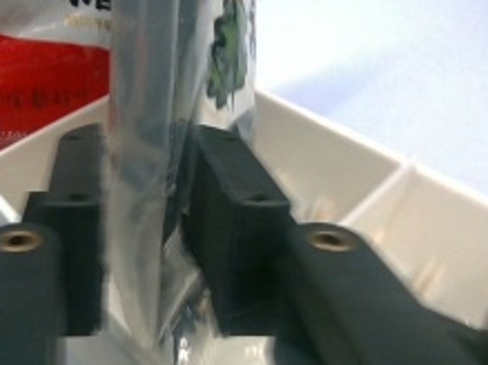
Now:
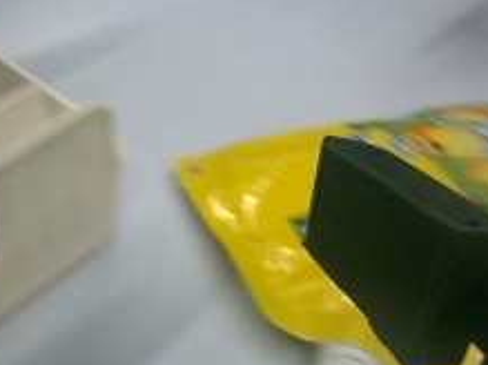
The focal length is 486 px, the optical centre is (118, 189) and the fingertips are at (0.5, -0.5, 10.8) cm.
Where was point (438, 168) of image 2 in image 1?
out of view
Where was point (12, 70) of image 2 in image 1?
[311, 122]
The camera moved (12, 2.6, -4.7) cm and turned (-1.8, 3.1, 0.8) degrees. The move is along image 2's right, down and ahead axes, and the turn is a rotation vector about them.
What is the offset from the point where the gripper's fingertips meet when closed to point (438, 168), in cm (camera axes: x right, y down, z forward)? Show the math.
Match in image 1: out of view, so can't triangulate
Depth ≈ 23.2 cm
Right of the camera ≈ 15.5 cm
Down from the camera ≈ -1.0 cm
From the fingertips = (right, down, depth) - fingertips = (15.5, -1.0, 23.2) - (0.5, -0.5, 10.8) = (15.0, -0.5, 12.4) cm
Between the fingers? no
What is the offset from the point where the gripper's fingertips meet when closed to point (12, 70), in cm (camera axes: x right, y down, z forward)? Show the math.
Match in image 1: (311, 122)
Lens distortion: small
Corrected for the turn = (311, 122) rotated by (1.8, -3.1, -0.8) degrees = (281, 105)
Disparity in x = 281 - 12 = 269 px
Pixels from centre = 281 - 118 = 163 px
Depth = (focal length × move right - pixels from centre × move ahead) / disparity = (486 × 12 - 163 × (-4.7)) / 269 = (5832 - (-766.1)) / 269 = 6598.1 / 269 = 24.5 cm
Right of the camera = (x - centre x) × depth / focal length = (12 - 118) × 24.5 / 486 = -5.3 cm
Down from the camera = (y - centre y) × depth / focal length = (70 - 189) × 24.5 / 486 = -6.0 cm
From the fingertips = (right, down, depth) - fingertips = (-5.3, -6.0, 24.5) - (0.5, -0.5, 10.8) = (-5.8, -5.5, 13.7) cm
Between the fingers? no
